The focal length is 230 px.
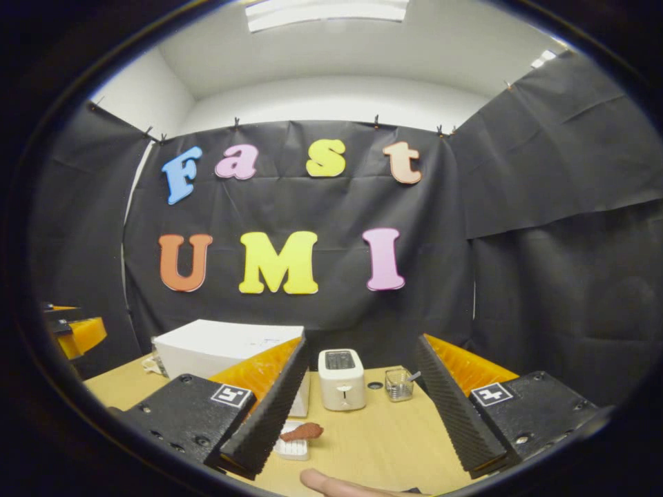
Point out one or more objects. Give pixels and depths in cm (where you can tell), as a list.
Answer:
- small white dish (293, 449)
- small wire basket (398, 384)
- white toaster (341, 379): 49.1 cm

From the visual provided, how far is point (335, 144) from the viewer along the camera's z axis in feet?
3.553

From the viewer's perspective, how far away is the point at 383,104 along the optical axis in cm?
121.2

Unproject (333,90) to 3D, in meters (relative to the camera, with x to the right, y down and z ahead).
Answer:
(-0.030, -1.362, 1.274)

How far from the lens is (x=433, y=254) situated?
980 millimetres

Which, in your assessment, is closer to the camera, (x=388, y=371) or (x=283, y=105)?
(x=388, y=371)

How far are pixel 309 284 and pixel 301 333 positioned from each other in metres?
0.312

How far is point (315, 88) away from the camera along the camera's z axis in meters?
1.256

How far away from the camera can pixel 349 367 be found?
0.559 meters

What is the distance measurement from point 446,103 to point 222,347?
2.130 m

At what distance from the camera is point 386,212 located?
1033mm

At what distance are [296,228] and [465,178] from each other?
93.4 cm

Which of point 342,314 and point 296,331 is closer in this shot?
point 296,331

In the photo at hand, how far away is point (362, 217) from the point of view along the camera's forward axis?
1020 millimetres

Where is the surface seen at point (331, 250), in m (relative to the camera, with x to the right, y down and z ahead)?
(0.001, 0.012, 0.996)

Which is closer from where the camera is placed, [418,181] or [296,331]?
[296,331]

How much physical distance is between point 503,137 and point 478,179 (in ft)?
0.964

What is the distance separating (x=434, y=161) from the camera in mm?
1048
